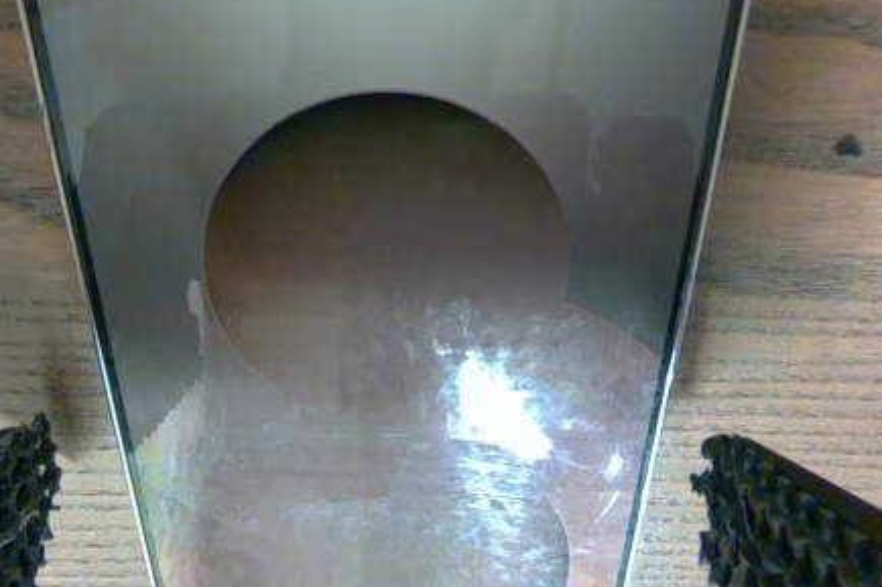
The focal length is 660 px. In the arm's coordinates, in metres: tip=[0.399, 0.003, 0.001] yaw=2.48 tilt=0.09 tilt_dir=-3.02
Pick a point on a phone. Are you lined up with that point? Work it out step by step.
Phone: at (383, 68)
Going straight down, the gripper lands at: (386, 439)
Gap right in the picture ≈ -0.002 m
Gap up in the picture ≈ 0.056 m
Picture right, in the arm's axes = (cos(yaw), sin(yaw)) = (cos(2.48), sin(2.48)) = (-0.789, 0.614)
Picture up, in the arm's axes = (-sin(yaw), cos(yaw)) = (-0.614, -0.789)
Move = gap right × picture right + gap up × picture up = -0.002 × (-0.789, 0.614) + 0.056 × (-0.614, -0.789) = (-0.033, -0.045) m
Goal = tip + move = (0.399, 0.003) + (-0.033, -0.045) = (0.366, -0.042) m
Distance to move = √((-0.033)² + (-0.045)²) = 0.056 m
Lined up (within 0.02 m)? 0.056 ≥ 0.02, so no
